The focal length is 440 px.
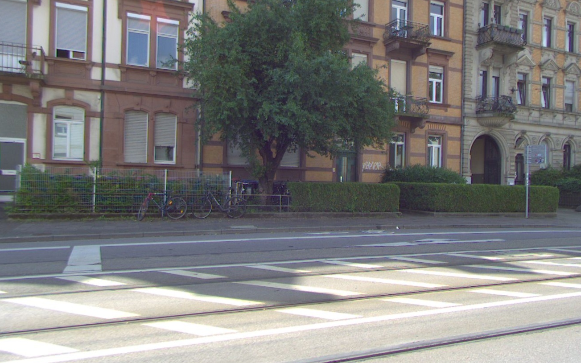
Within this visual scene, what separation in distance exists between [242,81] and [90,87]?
22.5 ft

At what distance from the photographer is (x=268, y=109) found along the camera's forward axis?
1379 cm

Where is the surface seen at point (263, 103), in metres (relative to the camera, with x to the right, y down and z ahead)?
(-0.84, -2.30, 13.48)

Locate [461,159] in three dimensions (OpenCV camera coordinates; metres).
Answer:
(9.68, -1.19, 24.94)

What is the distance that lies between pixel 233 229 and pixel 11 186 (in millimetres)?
7288

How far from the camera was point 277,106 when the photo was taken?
14.5m

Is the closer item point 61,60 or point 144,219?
point 144,219

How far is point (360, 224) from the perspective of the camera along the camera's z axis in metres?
13.6

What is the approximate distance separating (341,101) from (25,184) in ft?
32.6

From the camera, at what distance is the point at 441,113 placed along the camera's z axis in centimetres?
2443

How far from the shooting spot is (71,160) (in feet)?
55.2

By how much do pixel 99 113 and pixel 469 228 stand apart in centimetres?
1406

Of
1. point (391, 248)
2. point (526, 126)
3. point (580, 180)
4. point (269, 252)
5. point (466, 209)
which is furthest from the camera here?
point (526, 126)

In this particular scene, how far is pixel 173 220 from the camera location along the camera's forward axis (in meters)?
12.6

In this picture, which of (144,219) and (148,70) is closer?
(144,219)

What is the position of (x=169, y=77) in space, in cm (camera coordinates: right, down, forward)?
(-507, -418, 1822)

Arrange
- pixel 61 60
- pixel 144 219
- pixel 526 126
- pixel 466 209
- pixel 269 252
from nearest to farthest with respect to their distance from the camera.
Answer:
pixel 269 252
pixel 144 219
pixel 61 60
pixel 466 209
pixel 526 126

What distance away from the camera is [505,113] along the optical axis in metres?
25.0

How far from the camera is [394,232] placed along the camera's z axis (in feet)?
39.6

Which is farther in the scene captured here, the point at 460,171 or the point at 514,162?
the point at 514,162

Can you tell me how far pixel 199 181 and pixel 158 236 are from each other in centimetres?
444

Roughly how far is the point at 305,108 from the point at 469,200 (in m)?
8.55

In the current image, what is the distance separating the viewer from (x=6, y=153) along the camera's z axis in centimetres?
1620
